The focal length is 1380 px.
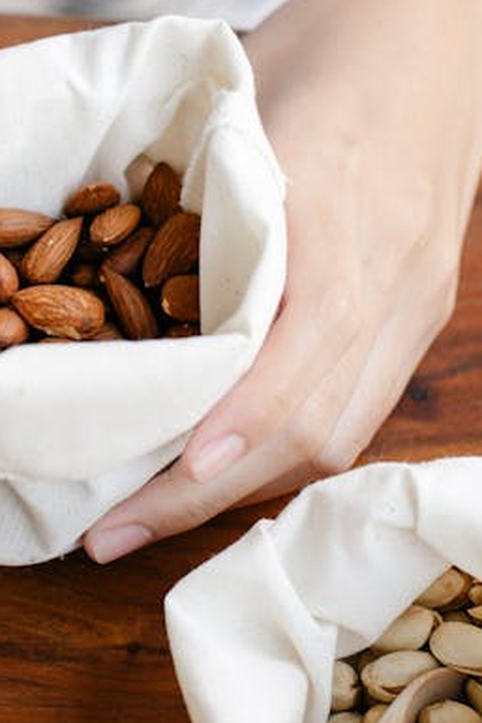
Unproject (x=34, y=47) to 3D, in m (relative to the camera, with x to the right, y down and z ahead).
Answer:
(-0.07, -0.11, 0.49)

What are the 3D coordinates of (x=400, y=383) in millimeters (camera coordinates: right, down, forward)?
(65, 9, 559)

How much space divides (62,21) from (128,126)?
0.20 m

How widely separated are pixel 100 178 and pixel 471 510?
0.60 ft

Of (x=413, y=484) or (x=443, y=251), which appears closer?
(x=413, y=484)

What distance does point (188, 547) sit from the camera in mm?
533

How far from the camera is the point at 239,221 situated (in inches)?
17.2

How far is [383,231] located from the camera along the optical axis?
0.55m

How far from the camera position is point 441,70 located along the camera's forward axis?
0.61 m

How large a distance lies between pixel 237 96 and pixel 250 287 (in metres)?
0.07

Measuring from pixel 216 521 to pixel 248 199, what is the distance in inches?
6.1

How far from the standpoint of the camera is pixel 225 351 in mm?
413

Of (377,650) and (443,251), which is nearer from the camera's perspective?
(377,650)

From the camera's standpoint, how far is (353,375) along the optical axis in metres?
0.52

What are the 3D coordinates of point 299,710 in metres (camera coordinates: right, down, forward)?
(0.02, 0.11, 0.44)

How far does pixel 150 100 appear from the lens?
1.62 feet

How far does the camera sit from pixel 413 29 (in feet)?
2.00

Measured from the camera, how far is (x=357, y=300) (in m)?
0.49

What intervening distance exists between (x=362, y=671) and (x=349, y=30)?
0.91ft

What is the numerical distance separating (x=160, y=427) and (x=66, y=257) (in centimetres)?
9
